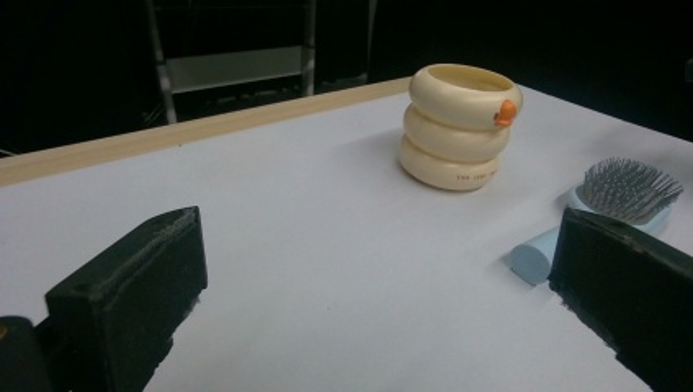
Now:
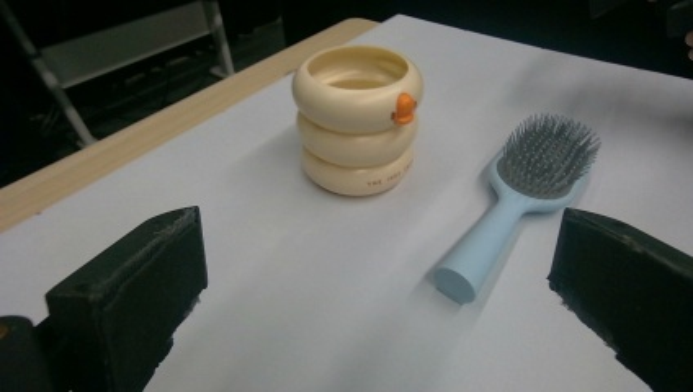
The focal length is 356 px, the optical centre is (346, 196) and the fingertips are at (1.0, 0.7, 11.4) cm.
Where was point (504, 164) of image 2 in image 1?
[583, 189]
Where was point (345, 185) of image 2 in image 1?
[436, 175]
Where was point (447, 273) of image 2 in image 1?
[527, 250]
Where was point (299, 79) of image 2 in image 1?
[419, 76]
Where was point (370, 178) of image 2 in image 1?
[460, 173]
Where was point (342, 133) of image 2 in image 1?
[446, 125]
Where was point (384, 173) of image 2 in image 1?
[473, 172]
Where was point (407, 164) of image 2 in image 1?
[493, 171]
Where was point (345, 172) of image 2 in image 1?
[439, 163]
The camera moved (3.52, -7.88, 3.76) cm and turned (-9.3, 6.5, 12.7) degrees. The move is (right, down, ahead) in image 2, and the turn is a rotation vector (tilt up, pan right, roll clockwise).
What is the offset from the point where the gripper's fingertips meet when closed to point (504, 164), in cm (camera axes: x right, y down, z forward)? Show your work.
In image 1: (583, 189)
Lens distortion: small
With the camera's turn undone = (583, 189) rotated by (9.3, -6.5, -12.7) degrees = (521, 87)
Disparity in y = 87 - 164 = -77 px
Pixels from centre = 87 - 196 = -109 px
Depth = (focal length · move down - pixels from centre · move ahead) / disparity = (356 · (-7.88) - (-109) · 3.76) / (-77) = (-2805.28 - (-409.84)) / (-77) = -2395.44 / (-77) = 31.1 cm
Right of the camera = (x - centre x) · depth / focal length = (504 - 346) · 31.1 / 356 = 13.8 cm
Down from the camera = (y - centre y) · depth / focal length = (164 - 196) · 31.1 / 356 = -2.8 cm
Offset = (right, down, depth) - fingertips = (13.8, -2.8, 31.1) - (1.0, 0.7, 11.4) = (12.8, -3.5, 19.7) cm
Between the fingers? no
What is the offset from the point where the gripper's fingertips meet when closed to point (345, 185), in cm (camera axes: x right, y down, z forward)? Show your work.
In image 1: (436, 175)
Lens distortion: small
With the camera's turn undone = (436, 175) rotated by (9.3, -6.5, -12.7) degrees = (383, 102)
Disparity in y = 102 - 185 = -83 px
Pixels from centre = 102 - 196 = -94 px
Depth = (focal length · move down - pixels from centre · move ahead) / disparity = (356 · (-7.88) - (-94) · 3.76) / (-83) = (-2805.28 - (-353.44)) / (-83) = -2451.84 / (-83) = 29.5 cm
Right of the camera = (x - centre x) · depth / focal length = (345 - 346) · 29.5 / 356 = -0.1 cm
Down from the camera = (y - centre y) · depth / focal length = (185 - 196) · 29.5 / 356 = -0.9 cm
Offset = (right, down, depth) - fingertips = (-0.1, -0.9, 29.5) - (1.0, 0.7, 11.4) = (-1.1, -1.6, 18.1) cm
Between the fingers? no
